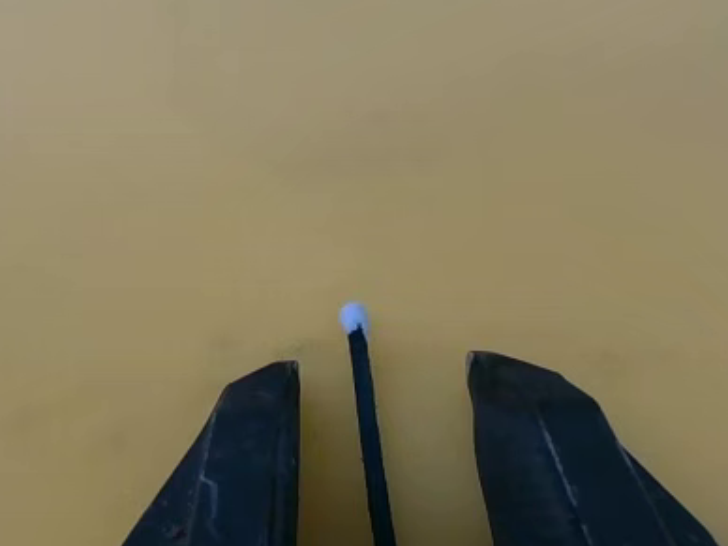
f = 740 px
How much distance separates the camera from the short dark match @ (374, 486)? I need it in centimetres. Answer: Around 10 centimetres.
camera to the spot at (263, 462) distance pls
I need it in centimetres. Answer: It's 7 centimetres away.
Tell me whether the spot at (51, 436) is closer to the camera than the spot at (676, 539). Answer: Nope.
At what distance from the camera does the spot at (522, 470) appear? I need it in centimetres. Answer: 7 centimetres from the camera.
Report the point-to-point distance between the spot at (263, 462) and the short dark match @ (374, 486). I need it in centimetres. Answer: About 3 centimetres, straight-line.
